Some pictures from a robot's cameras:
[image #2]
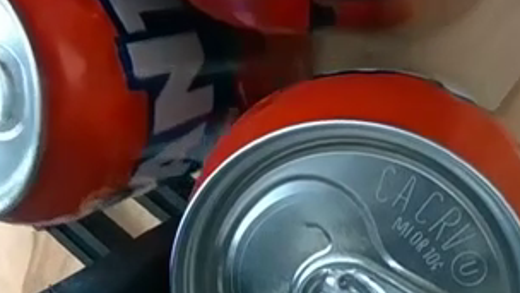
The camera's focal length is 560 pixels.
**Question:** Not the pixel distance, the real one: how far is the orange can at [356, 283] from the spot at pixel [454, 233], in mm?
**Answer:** 16 mm.

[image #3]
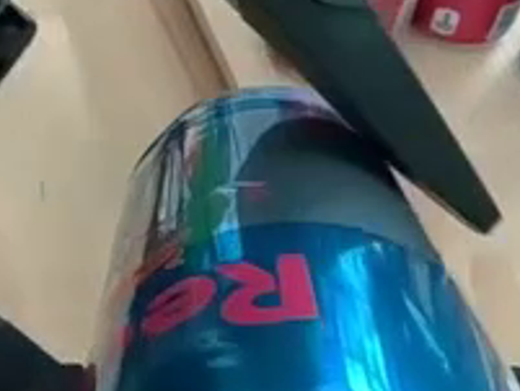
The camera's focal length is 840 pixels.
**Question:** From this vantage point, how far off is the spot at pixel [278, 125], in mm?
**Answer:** 124 mm.

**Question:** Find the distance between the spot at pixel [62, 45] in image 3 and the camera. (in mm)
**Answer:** 443 mm.

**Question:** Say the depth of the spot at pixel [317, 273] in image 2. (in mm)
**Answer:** 84 mm.

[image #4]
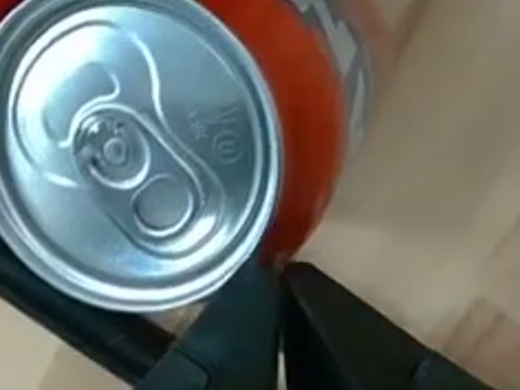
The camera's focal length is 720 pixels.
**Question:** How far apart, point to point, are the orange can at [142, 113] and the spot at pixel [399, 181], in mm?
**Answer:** 178 mm.

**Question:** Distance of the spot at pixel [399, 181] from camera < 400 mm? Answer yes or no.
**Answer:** Yes.

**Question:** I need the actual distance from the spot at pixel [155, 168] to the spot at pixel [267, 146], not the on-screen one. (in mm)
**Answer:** 18 mm.

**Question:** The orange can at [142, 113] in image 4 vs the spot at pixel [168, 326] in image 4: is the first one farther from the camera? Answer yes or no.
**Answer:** No.

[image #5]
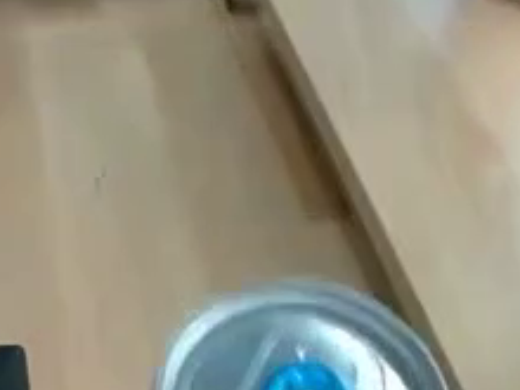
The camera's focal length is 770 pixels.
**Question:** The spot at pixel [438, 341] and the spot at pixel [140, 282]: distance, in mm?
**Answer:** 121 mm.

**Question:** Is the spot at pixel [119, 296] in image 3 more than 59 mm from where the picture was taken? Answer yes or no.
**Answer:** Yes.

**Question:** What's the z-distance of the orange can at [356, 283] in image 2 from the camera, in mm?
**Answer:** 82 mm.

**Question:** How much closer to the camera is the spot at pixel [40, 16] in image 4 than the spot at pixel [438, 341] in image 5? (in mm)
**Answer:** 149 mm.

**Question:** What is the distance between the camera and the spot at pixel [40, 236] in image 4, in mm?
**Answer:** 121 mm.

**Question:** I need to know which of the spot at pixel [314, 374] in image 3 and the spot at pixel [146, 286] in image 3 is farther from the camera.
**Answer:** The spot at pixel [146, 286] in image 3.

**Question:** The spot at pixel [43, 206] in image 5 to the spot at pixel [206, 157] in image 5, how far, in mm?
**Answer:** 81 mm.

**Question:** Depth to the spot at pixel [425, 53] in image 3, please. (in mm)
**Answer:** 401 mm.

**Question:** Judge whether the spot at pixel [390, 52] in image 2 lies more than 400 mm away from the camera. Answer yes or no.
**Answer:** No.

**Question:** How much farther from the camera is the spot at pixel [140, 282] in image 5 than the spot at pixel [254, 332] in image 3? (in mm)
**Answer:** 232 mm.

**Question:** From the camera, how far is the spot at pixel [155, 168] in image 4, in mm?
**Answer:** 111 mm.

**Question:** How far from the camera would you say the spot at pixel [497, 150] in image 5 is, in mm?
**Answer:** 333 mm.

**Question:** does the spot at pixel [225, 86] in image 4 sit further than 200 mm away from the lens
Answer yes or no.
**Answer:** No.

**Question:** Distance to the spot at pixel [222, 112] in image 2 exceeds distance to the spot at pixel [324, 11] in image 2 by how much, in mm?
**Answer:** 62 mm.

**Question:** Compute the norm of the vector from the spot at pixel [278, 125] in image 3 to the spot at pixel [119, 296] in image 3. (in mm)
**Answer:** 40 mm.

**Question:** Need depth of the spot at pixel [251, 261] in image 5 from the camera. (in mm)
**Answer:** 326 mm.

